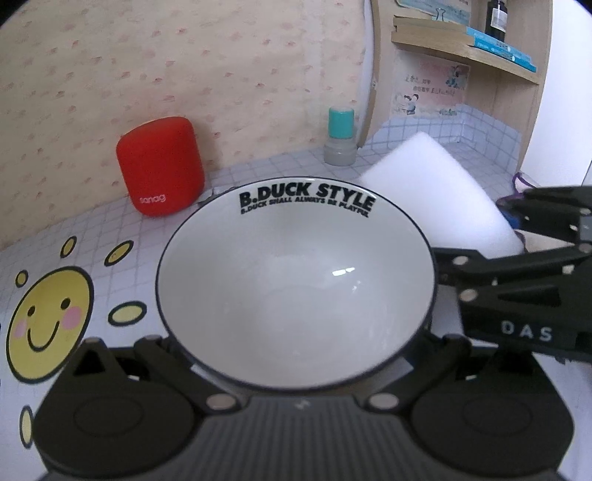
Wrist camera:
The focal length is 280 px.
Query: What is the depth value of the spot at 239,440? Answer in a sentence.
Result: It's 47 millimetres away.
Query: In this picture, how far from the camera is the spot at 494,237? Tell me briefly.
Result: Around 125 millimetres.
Query: Tell me how far into the scene the spot at 394,179 sits, measured from the camera. Tell me briefly.
Result: 149 millimetres.
Query: What's the camera depth reading for the spot at 269,158? Answer in a sentence.
Result: It's roughly 308 millimetres from the lens.
Query: Now determine: the spot at 210,83 or the spot at 397,131, which is farther from the camera? Answer in a sentence.
Result: The spot at 397,131 is the farther one.
